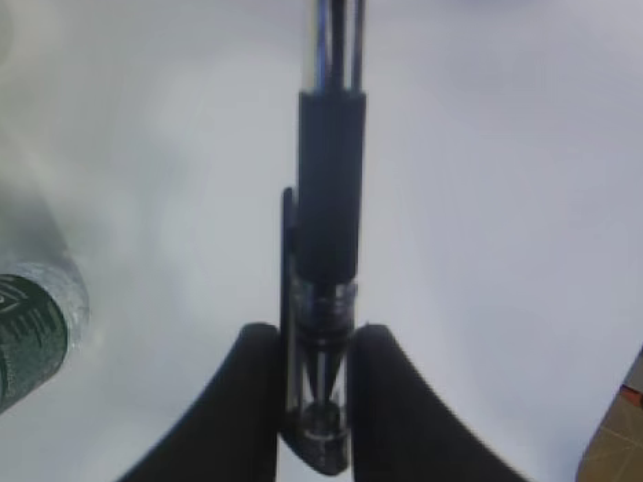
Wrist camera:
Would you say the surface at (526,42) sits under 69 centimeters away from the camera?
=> Yes.
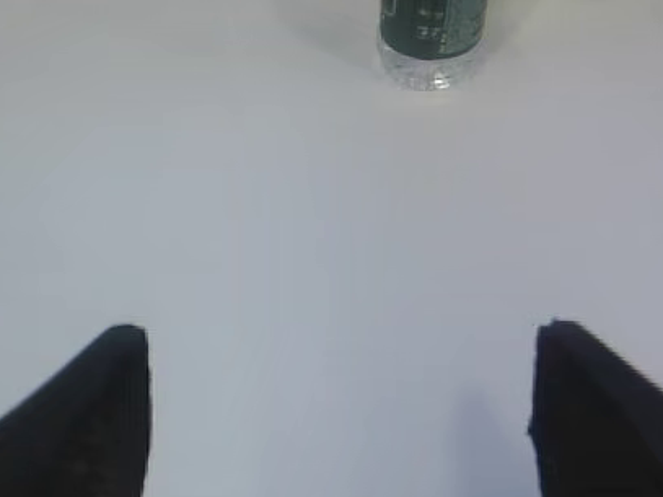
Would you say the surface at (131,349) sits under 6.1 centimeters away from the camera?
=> No.
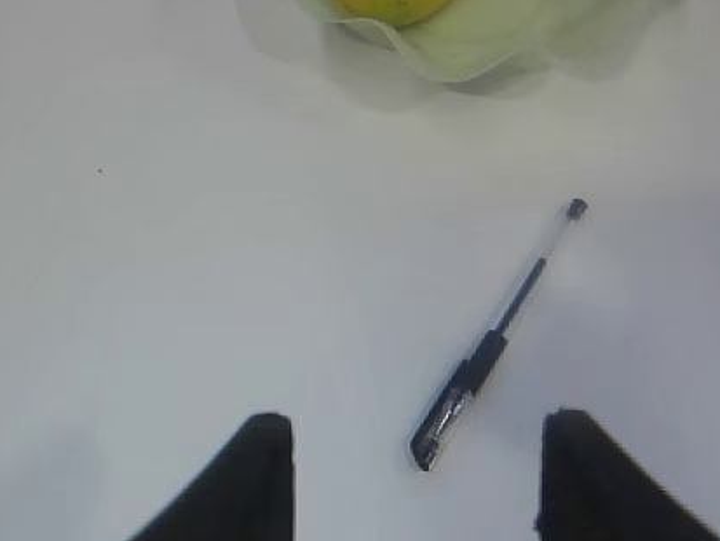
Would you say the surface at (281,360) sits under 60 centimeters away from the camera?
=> Yes.
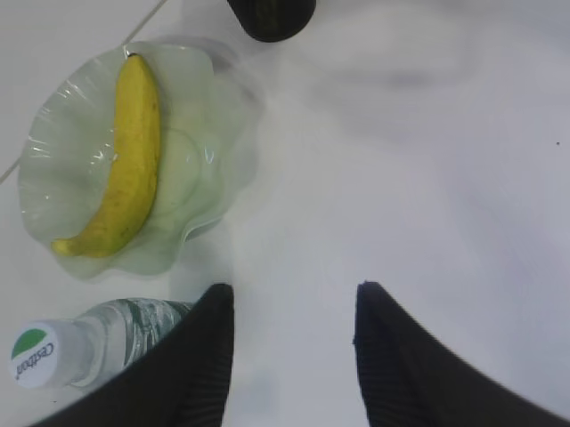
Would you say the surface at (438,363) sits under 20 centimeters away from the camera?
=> Yes.
